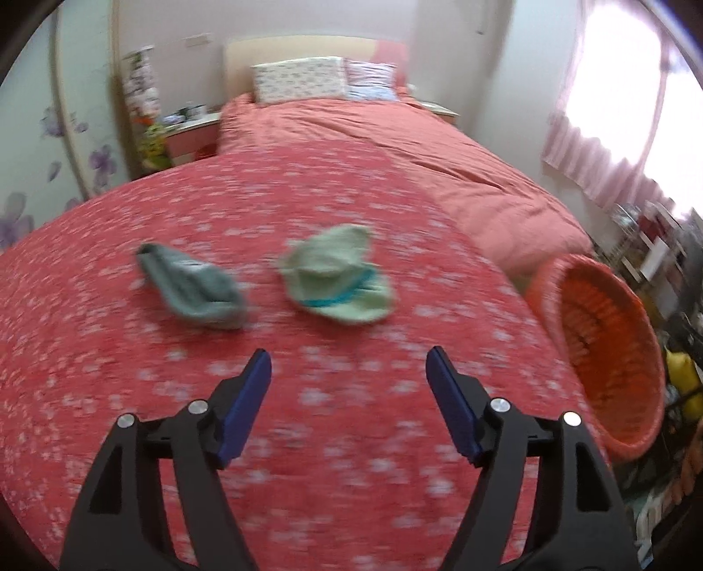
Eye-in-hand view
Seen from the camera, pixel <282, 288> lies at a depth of 190 millimeters.
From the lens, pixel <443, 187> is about 834 millimeters away.
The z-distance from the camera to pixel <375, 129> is 1190 millimeters.
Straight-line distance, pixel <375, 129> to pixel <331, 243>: 1272 millimeters.
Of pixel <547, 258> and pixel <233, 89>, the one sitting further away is pixel <233, 89>.
